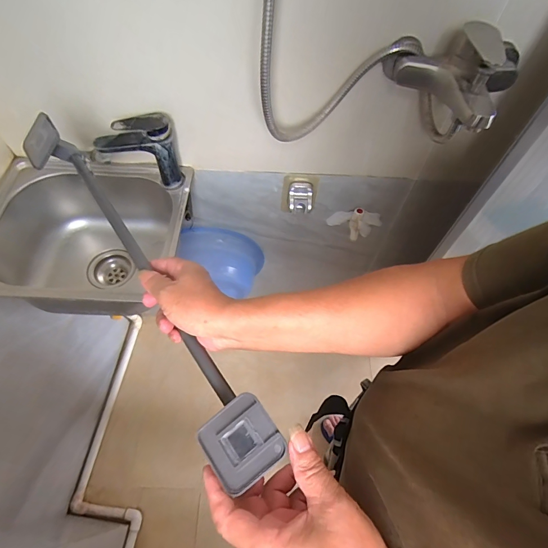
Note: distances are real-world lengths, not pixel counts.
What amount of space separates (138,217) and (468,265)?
2.524 feet

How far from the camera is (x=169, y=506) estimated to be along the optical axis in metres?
1.140

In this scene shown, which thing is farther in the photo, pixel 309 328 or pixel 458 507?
pixel 309 328

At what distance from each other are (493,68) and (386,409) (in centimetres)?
44.2

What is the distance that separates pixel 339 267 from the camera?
1.108 m

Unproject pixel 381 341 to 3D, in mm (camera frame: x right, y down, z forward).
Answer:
(106, 66, 340)

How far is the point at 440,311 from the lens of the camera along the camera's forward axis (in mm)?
329

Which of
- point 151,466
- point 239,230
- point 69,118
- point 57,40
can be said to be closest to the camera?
point 57,40

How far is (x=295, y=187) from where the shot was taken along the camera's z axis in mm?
782

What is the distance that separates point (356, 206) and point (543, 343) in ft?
2.230

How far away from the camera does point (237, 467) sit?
27.9 cm

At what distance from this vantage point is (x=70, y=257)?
866mm

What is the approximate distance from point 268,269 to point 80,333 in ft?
2.053

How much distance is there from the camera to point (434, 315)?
0.330 metres

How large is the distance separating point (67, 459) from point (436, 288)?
1.177 meters

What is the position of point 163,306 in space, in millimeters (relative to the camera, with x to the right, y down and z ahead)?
(-111, 33, 347)

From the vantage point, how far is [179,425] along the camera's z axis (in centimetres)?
129.6

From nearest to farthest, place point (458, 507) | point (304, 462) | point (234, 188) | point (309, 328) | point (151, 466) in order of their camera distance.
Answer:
point (458, 507) < point (304, 462) < point (309, 328) < point (234, 188) < point (151, 466)

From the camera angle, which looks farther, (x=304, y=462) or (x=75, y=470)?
(x=75, y=470)

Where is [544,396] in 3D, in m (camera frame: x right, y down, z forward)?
(0.158, 0.071, 0.201)

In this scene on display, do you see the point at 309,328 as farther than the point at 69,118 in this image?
No

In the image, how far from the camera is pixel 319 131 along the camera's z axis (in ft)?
2.155

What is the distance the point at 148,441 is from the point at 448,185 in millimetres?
1250
